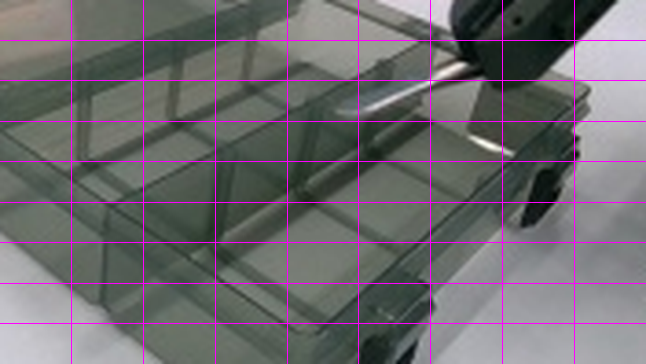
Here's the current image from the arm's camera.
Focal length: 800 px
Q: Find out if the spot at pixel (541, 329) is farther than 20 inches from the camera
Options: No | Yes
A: No
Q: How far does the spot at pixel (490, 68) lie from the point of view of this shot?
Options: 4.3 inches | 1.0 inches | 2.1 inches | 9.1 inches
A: 9.1 inches
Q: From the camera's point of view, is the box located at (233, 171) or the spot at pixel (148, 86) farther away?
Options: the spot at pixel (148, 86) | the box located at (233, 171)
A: the spot at pixel (148, 86)
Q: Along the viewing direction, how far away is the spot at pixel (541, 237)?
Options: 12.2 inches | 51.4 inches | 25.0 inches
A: 12.2 inches
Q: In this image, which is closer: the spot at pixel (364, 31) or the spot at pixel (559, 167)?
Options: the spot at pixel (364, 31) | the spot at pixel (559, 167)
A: the spot at pixel (559, 167)
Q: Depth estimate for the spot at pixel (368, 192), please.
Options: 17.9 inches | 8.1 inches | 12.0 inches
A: 12.0 inches
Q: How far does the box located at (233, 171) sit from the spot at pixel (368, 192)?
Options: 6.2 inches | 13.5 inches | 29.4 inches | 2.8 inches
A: 2.8 inches
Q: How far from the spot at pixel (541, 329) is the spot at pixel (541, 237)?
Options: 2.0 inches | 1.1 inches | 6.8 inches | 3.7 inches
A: 2.0 inches
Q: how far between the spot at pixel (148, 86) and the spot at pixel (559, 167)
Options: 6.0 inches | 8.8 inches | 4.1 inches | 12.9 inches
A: 6.0 inches
